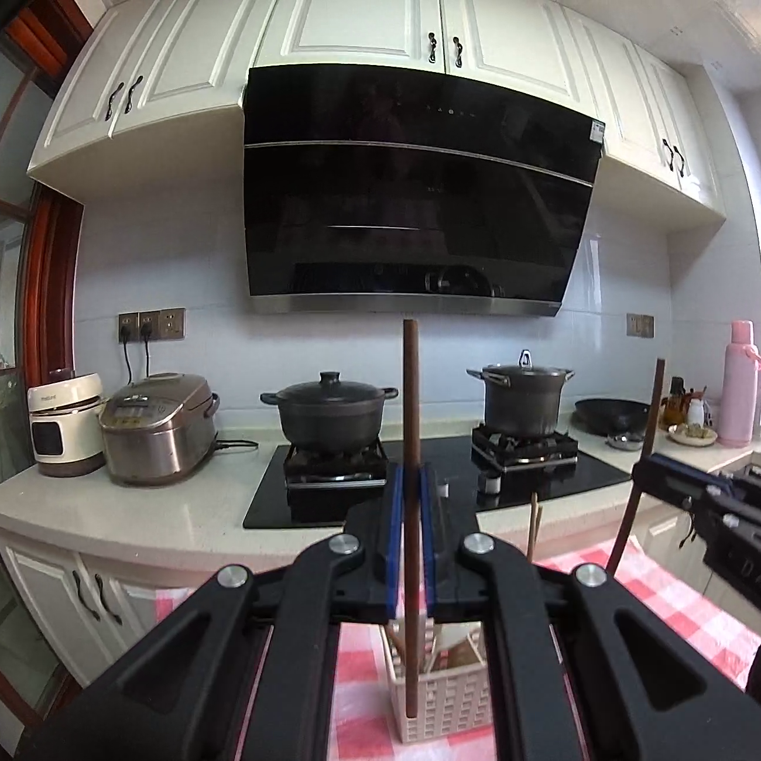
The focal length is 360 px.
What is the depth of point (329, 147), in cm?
66.8
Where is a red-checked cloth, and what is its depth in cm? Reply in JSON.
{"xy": [655, 588], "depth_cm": 43.4}
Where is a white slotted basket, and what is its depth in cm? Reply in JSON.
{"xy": [466, 685], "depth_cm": 22.4}
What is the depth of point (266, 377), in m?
1.002
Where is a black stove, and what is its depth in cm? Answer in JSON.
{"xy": [304, 490], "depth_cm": 67.2}
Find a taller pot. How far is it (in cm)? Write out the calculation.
Location: (522, 397)
Edges: (516, 436), (521, 366)
Size in the image = sqrt((521 - 516)^2 + (436 - 366)^2) = 70 px
Physical size: about 16.0 cm
Depth = focal length * physical size / size in the image = 360 * 16.0 / 70 = 82.3 cm
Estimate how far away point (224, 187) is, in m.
0.882
